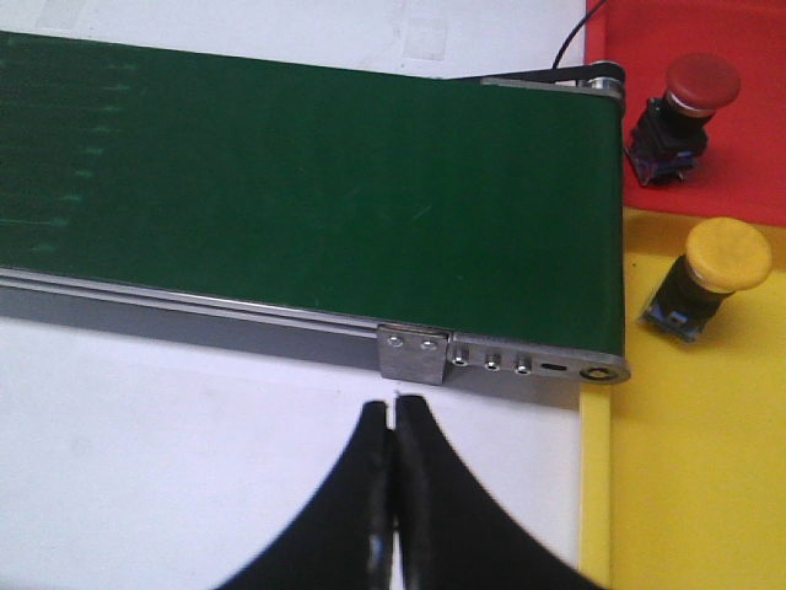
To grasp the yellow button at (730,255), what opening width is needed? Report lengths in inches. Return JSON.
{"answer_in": 1.5}

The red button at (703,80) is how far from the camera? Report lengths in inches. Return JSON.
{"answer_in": 12.8}

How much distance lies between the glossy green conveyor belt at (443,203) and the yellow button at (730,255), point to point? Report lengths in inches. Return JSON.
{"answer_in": 5.3}

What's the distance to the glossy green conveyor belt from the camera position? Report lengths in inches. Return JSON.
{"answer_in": 11.9}

